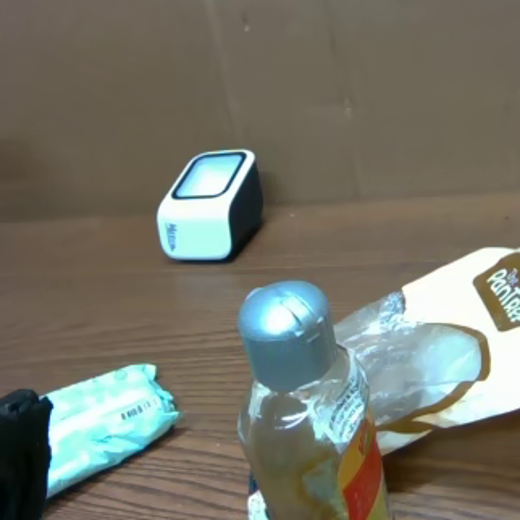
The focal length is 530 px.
Operator: If the two objects were actually the same size, which would look smaller in the image, the white barcode scanner or the teal packet @ (113, 412)?
Robot: the white barcode scanner
Operator: If this photo were rotated 180 degrees, would the white barcode scanner end up to the left or right of the bottle @ (304, 422)?
Robot: right
Operator: Which statement about distance from the camera is false: the teal packet @ (113, 412) is nearer or the bottle @ (304, 422) is nearer?
Robot: the teal packet is nearer
Operator: If you number the objects in this photo along a horizontal line so that the white barcode scanner gets a larger number than the teal packet @ (113, 412), do you start counting from the left or right?
Robot: left
Operator: Which of the white barcode scanner or the bottle @ (304, 422) sits with a smaller gap to the image's upper border?
Robot: the white barcode scanner
Operator: To slide the teal packet @ (113, 412) toward the bottle @ (304, 422), which way do I push it, left or right, from the camera's view?
Robot: right
